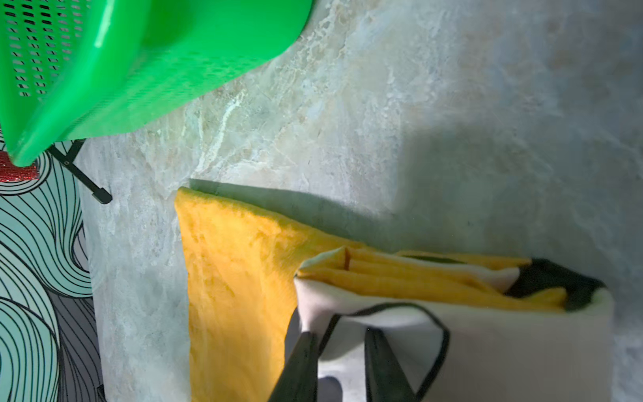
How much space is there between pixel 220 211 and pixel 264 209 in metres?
0.04

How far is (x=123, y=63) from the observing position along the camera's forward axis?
3.23 inches

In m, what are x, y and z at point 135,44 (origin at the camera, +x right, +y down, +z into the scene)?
(-0.053, -0.042, 0.078)

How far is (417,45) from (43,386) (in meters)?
0.83

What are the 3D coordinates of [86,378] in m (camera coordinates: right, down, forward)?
(-0.500, 0.353, 0.596)

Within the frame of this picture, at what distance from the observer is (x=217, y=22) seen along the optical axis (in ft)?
0.35

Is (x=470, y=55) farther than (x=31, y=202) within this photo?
No

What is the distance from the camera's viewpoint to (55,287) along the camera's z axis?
1.798ft

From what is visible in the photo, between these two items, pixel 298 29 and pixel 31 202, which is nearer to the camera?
pixel 298 29

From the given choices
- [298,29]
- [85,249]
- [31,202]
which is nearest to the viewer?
[298,29]

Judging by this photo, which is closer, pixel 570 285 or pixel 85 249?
pixel 570 285

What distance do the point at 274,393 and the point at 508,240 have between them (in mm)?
95

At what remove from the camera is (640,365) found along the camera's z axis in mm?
82

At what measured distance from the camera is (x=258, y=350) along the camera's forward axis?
19.0cm

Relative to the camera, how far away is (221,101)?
206mm

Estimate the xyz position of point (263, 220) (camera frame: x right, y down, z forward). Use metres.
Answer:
(-0.035, 0.011, 0.166)

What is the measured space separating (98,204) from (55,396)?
1.325 ft

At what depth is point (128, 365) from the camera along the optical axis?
1.488ft

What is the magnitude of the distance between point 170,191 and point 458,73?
0.922 ft

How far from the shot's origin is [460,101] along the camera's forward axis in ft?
0.34

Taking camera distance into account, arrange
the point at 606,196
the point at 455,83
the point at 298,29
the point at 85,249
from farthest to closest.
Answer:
the point at 85,249, the point at 298,29, the point at 455,83, the point at 606,196

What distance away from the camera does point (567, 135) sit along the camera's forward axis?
85mm

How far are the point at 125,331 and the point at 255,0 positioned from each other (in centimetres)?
51.8
